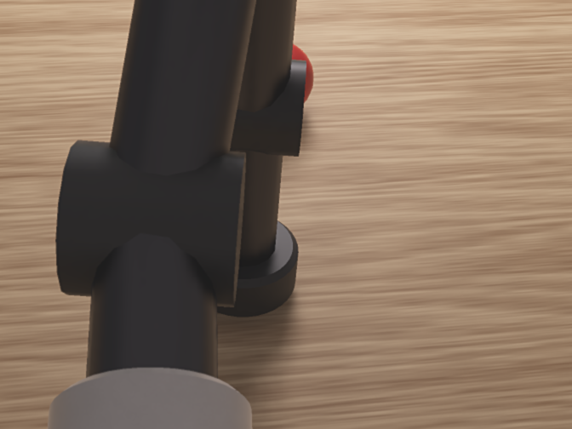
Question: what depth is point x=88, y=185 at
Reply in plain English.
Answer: The depth is 0.35 meters.

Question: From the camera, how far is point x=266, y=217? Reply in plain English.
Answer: Around 0.64 meters.

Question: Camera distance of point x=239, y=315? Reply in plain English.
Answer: Roughly 0.67 meters from the viewpoint.

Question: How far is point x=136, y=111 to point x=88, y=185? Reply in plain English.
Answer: Somewhere around 0.03 meters.

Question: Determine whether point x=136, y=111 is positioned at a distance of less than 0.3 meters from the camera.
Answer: No.

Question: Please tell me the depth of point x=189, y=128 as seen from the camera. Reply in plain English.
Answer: 0.35 meters or so.

